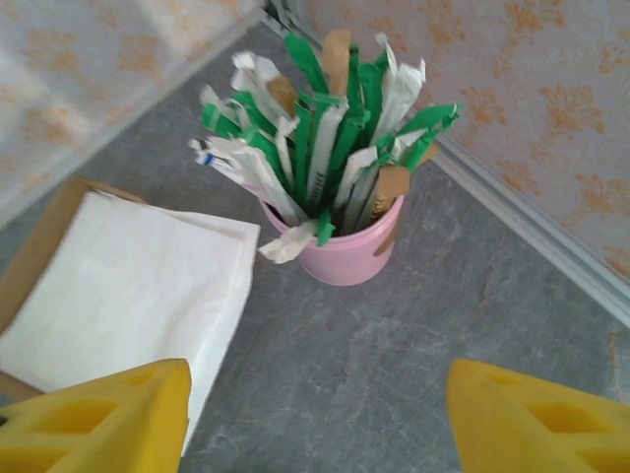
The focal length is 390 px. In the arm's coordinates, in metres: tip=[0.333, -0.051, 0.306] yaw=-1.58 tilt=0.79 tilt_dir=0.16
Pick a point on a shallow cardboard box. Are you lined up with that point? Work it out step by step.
Shallow cardboard box: pixel (31, 260)
Spot straight below the gripper: (369, 364)
Gap right in the picture ≈ -0.349 m
Gap up in the picture ≈ 0.105 m
Picture right, in the arm's axes = (cos(yaw), sin(yaw)) = (cos(-1.58), sin(-1.58)) = (-0.009, -1.000)
Picture up, in the arm's axes = (-sin(yaw), cos(yaw)) = (1.000, -0.009)
Move = gap right × picture right + gap up × picture up = -0.349 × (-0.009, -1.000) + 0.105 × (1.000, -0.009) = (0.108, 0.348) m
Target = tip + move = (0.333, -0.051) + (0.108, 0.348) = (0.441, 0.297) m
Length of the move = √(0.108² + 0.348²) = 0.364 m
Lined up (within 0.02 m)? 0.364 ≥ 0.02, so no
